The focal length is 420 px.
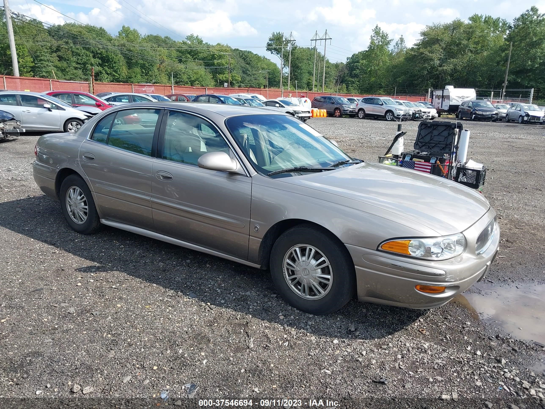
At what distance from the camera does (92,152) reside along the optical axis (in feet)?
15.6

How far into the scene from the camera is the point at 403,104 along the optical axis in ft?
105

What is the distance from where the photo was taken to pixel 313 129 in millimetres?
4898

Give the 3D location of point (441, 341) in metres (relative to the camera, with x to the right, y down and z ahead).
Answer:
(1.27, 1.03, 3.20)

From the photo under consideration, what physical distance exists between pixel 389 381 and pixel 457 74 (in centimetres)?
7379

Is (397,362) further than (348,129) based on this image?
No

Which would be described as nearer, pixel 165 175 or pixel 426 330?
pixel 426 330

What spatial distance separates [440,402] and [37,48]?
240 feet

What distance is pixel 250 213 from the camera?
3.62 meters

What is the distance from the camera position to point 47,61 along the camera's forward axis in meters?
62.2

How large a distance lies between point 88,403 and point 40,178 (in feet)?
12.6

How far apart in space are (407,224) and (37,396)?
260cm

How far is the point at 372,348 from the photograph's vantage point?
121 inches

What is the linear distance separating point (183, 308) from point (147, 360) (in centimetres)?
71

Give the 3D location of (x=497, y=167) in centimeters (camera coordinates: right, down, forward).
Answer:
(579, -94, 1095)

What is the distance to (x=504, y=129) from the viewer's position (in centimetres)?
2506

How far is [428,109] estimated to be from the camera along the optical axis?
32250 millimetres

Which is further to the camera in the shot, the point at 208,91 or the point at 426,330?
the point at 208,91

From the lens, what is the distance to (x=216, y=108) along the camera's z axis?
4.34 metres

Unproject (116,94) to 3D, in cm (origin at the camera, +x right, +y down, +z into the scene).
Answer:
(-739, -519, 2009)

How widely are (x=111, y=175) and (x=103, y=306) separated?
1.59 meters

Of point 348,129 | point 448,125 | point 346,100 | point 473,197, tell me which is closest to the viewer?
point 473,197

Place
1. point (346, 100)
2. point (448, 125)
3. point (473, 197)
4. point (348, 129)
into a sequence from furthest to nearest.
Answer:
point (346, 100), point (348, 129), point (448, 125), point (473, 197)
